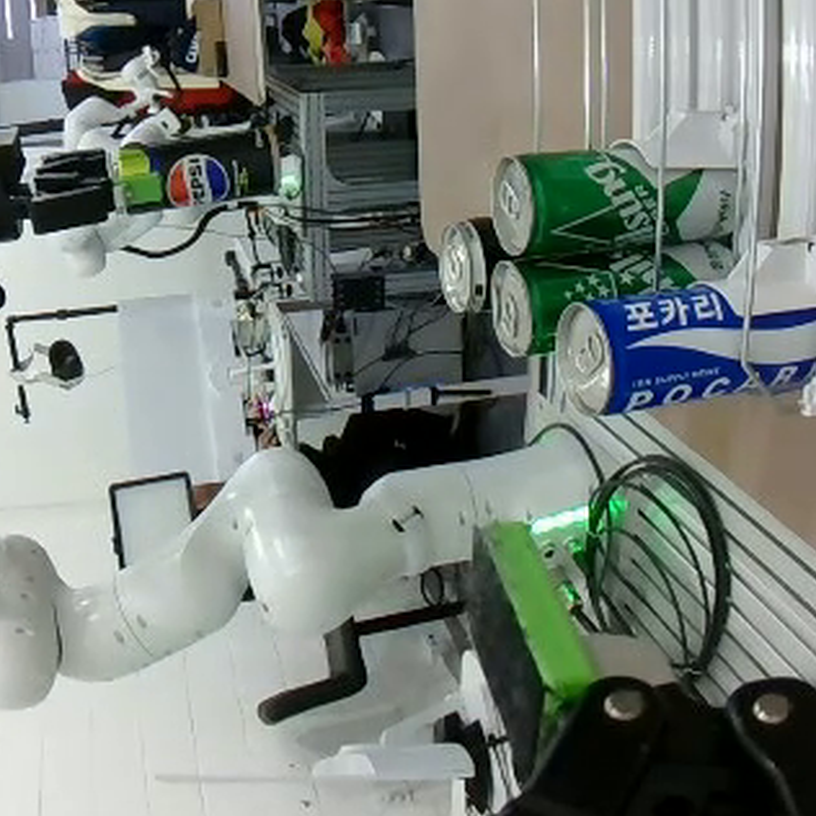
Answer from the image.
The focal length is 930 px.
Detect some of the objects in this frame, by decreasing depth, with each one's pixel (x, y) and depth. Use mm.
green soda can: [528, 298], 463 mm
green soda can: [548, 205], 444 mm

